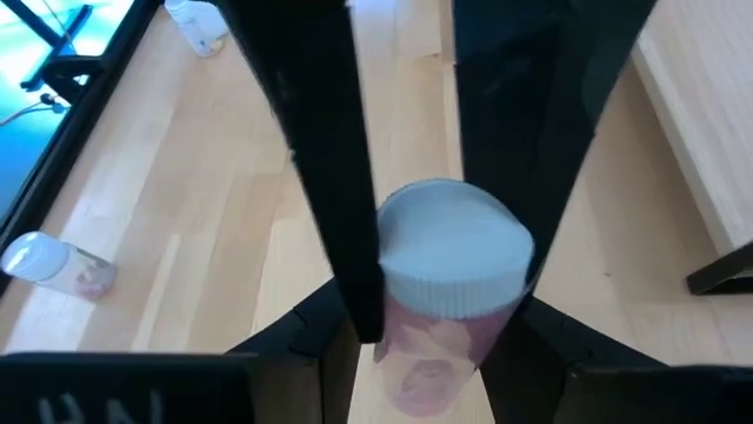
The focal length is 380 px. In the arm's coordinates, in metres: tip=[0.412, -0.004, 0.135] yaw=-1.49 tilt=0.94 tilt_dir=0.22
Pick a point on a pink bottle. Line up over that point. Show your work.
Pink bottle: at (455, 251)
Where the gripper would land: (415, 282)
Error right in the image ≈ 0.011 m
Error up in the image ≈ -0.016 m (as if seen from straight overhead; perspective puts the point's pixel above the landing spot)
Image right, in the arm's axes = (cos(yaw), sin(yaw)) = (cos(-1.49), sin(-1.49)) = (0.081, -0.997)
Image up, in the arm's axes = (-sin(yaw), cos(yaw)) = (0.997, 0.081)
Move = error right × image right + error up × image up = 0.011 × (0.081, -0.997) + (-0.016) × (0.997, 0.081) = (-0.015, -0.012) m
New position = tip + move = (0.412, -0.004) + (-0.015, -0.012) = (0.397, -0.016) m
Length of the move = √((-0.015)² + (-0.012)²) = 0.019 m
Lined up already (within 0.02 m)? 0.019 < 0.02, so yes
